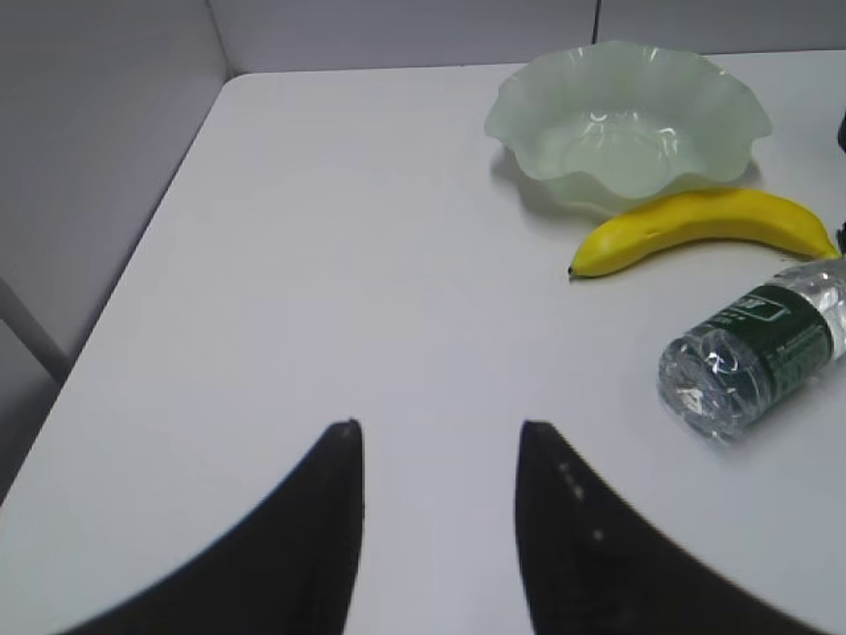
If the gripper moves 49 cm in the direction it points, is it still short of the banana, or not? Return a boolean.
=> False
left shift needed to align gripper with the bottle? Return a boolean.
=> False
How far apart sideways are the gripper tips and the banana, and in what direction? [centimeters]
=> 19.6 cm to the right
Estimate how much forward motion is left before the fingertips come level with the bottle. [centimeters]
=> 20.7 cm
